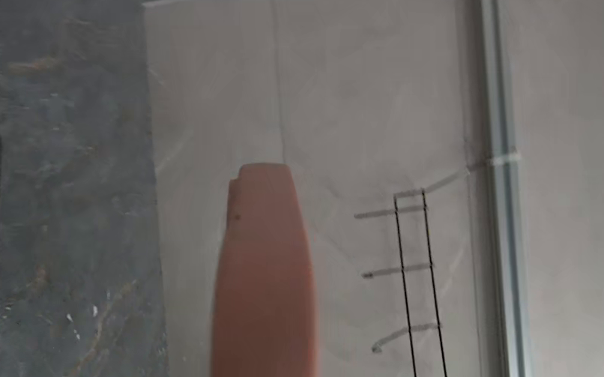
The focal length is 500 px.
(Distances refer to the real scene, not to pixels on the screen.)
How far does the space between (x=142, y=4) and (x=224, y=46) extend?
0.127 metres

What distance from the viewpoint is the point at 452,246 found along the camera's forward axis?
705 mm

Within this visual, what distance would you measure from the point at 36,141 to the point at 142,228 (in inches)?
8.76

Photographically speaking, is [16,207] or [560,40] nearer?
[16,207]

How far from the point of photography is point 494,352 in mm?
693

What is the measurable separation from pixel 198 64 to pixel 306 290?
73.9 centimetres

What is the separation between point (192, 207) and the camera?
75.5cm

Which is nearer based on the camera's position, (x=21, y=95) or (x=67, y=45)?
(x=21, y=95)

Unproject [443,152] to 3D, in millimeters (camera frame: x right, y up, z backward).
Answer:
(190, 45, -712)

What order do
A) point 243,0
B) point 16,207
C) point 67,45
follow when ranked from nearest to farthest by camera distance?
point 16,207 → point 67,45 → point 243,0

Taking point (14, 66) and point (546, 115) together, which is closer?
point (14, 66)

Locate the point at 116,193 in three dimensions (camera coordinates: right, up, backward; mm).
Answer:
(-221, -6, -579)

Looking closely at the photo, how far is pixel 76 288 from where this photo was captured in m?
0.479

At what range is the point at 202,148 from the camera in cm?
75.5

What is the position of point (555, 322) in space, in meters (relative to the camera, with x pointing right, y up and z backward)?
(0.333, -0.168, -0.690)

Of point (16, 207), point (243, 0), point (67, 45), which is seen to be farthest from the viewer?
point (243, 0)

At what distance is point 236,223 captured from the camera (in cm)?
6.6

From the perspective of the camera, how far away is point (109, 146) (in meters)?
0.573

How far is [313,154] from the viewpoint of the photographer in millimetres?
735

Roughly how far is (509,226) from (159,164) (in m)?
0.502

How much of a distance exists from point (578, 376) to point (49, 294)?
0.658 metres

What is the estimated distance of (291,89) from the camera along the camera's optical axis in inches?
29.16

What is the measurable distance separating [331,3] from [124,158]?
358 mm
